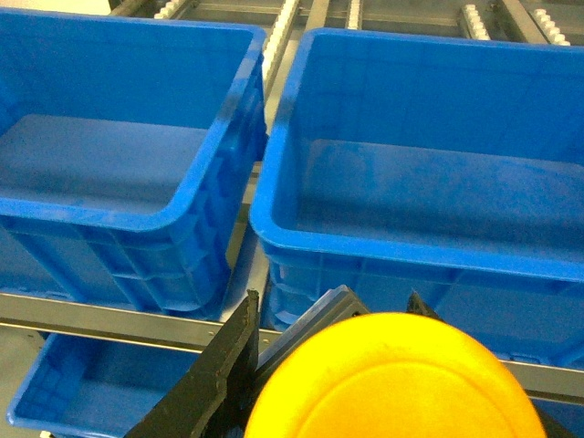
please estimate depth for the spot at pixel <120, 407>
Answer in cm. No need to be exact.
79 centimetres
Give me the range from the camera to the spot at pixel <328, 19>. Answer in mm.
841 millimetres
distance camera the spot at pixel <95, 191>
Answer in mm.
494 millimetres
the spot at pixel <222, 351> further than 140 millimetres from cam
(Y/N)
N
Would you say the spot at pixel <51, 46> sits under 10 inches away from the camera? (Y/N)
N
